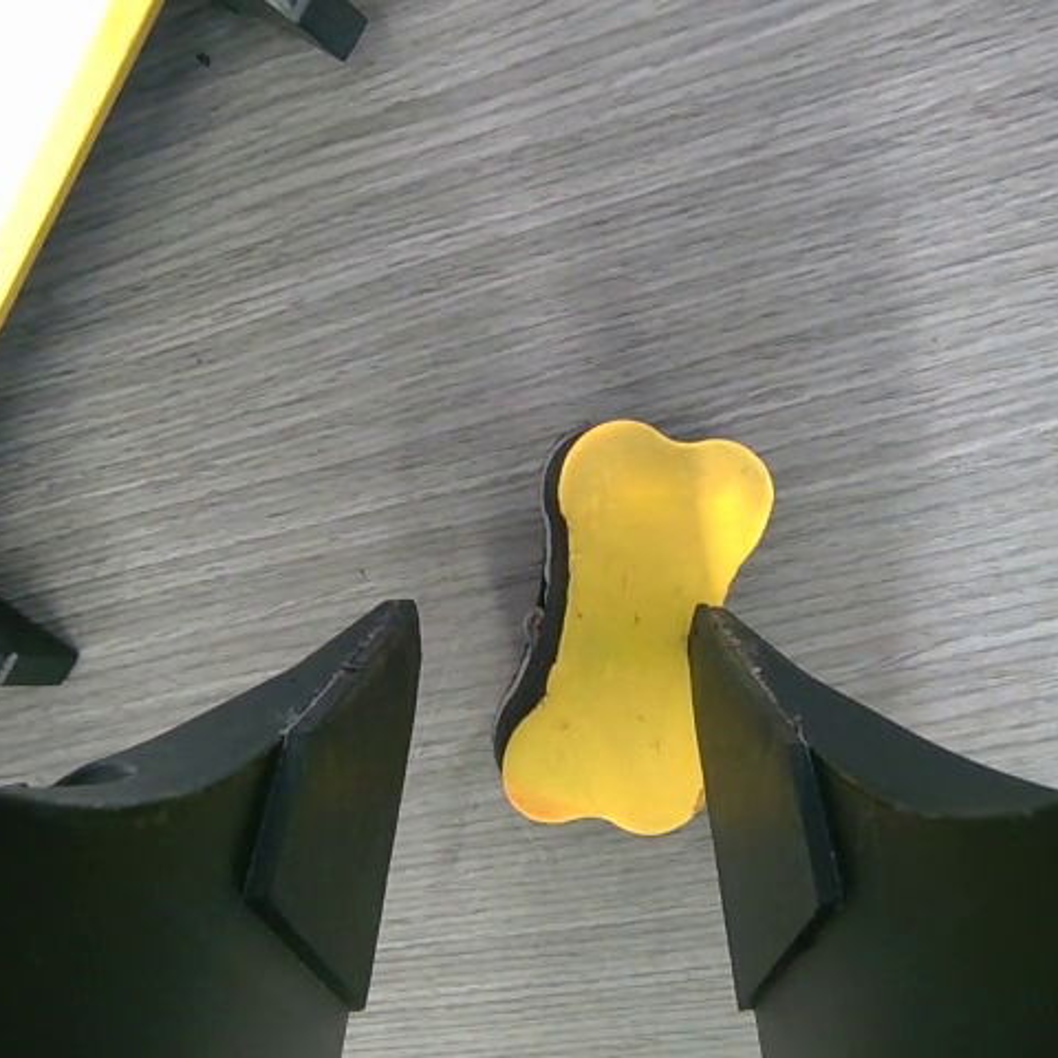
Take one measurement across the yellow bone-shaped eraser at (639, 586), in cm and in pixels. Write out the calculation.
True size ≈ 6.1 cm
Edge pixels: (593, 819), (669, 436)
Size in pixels = √((669 − 593)² + (819 − 436)²) = 390 px
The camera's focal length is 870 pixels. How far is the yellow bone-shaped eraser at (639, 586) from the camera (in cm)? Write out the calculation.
Depth = focal length × true size ÷ size in pixels = 870 × 6.1 ÷ 390 = 13.6 cm
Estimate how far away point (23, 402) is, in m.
0.192
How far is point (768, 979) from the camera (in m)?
0.093
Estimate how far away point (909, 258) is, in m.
0.155
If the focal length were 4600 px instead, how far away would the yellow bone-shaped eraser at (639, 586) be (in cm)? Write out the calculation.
Depth = focal length × true size ÷ size in pixels = 4600 × 6.1 ÷ 390 = 71.9 cm
